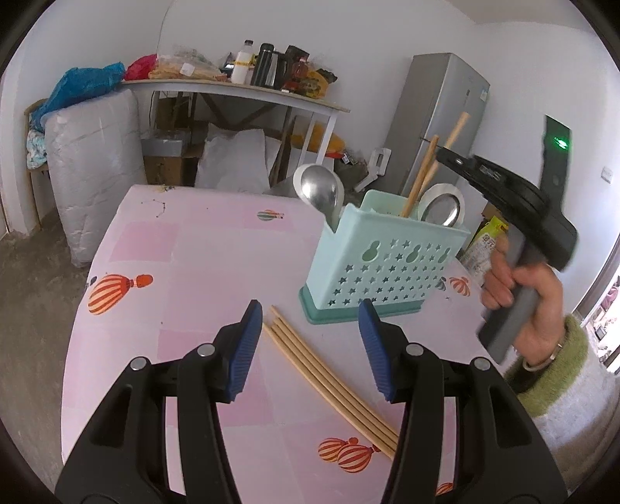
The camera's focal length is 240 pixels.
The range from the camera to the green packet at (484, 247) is 49 inches.
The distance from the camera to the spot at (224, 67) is 42 inches.
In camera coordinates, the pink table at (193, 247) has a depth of 12 inches.
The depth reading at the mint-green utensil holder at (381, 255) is 9 inches.
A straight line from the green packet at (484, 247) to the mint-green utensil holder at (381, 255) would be 58 inches long.
